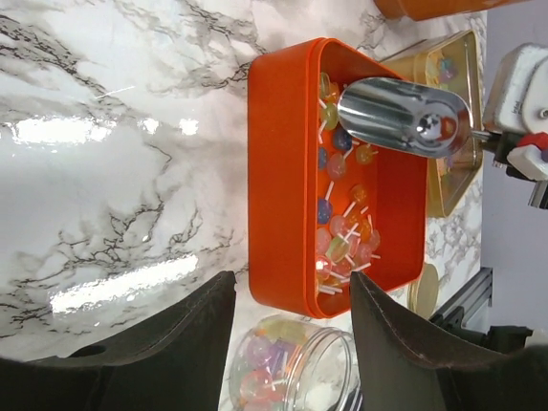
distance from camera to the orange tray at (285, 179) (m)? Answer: About 0.234 m.
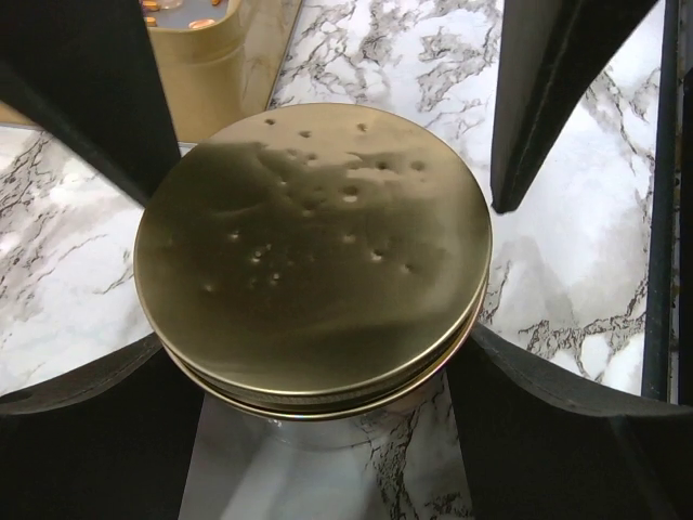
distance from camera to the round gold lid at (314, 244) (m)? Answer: About 0.093 m.
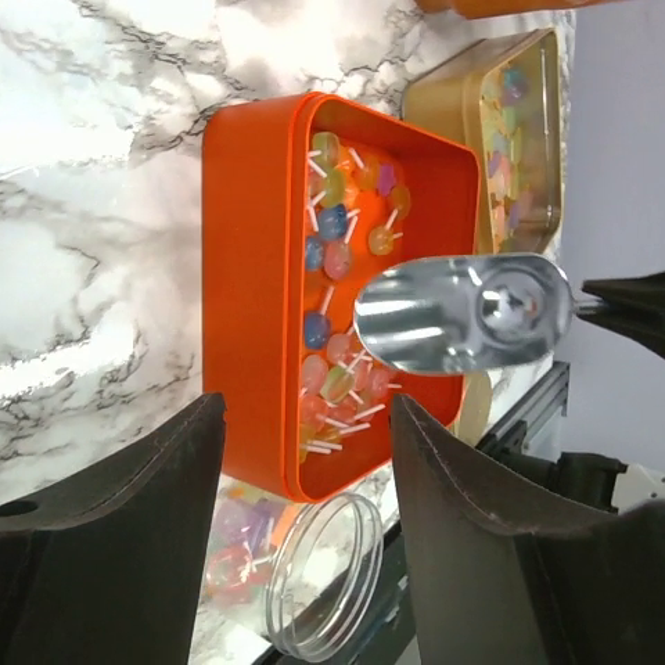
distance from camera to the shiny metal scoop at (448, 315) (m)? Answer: About 0.263 m.
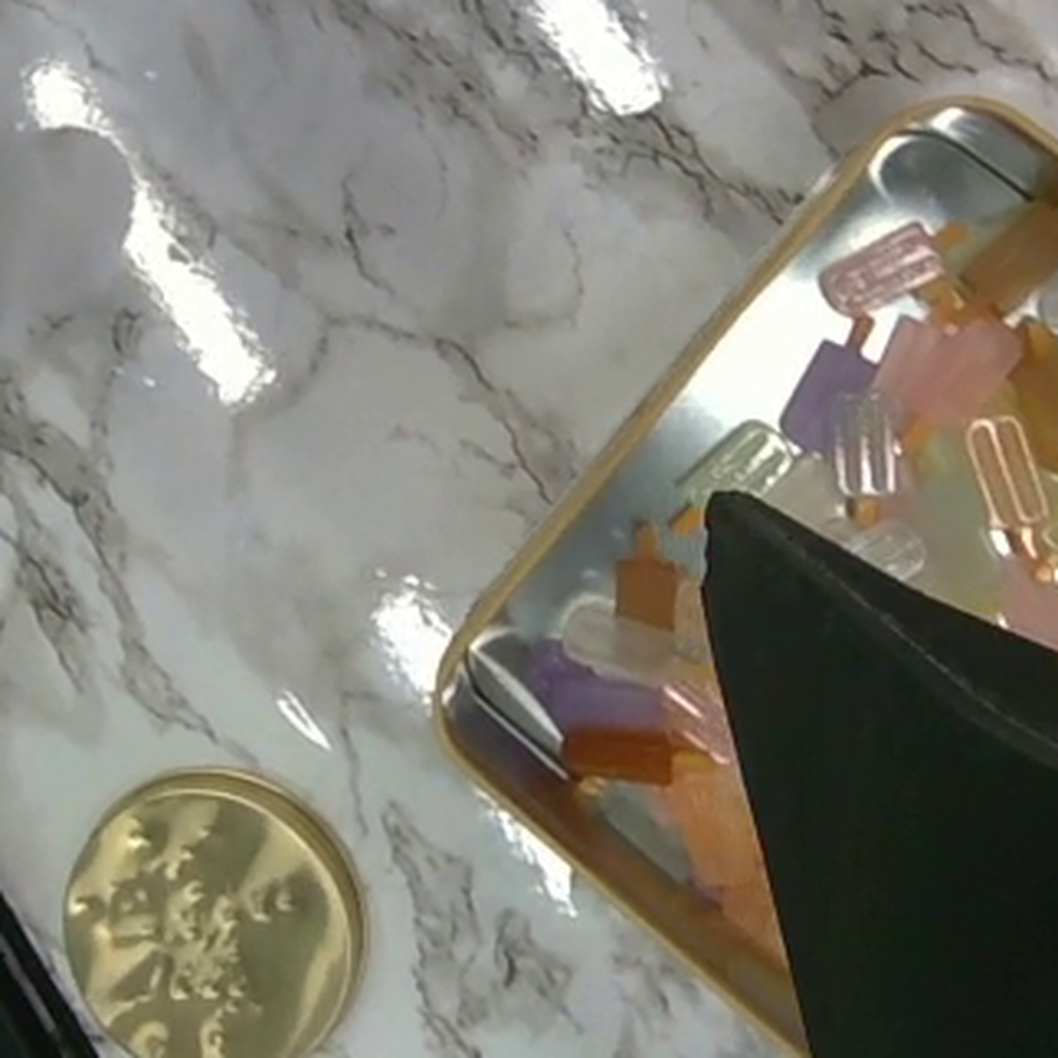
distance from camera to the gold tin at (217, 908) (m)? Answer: About 0.345 m.
